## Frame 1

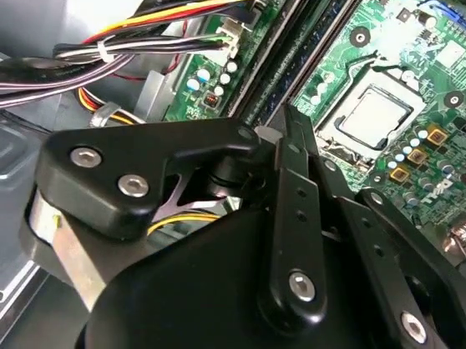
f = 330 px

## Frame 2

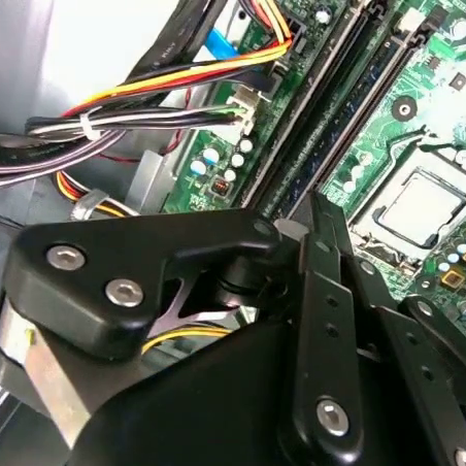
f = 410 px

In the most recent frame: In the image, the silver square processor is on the right.
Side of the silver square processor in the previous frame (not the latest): right.
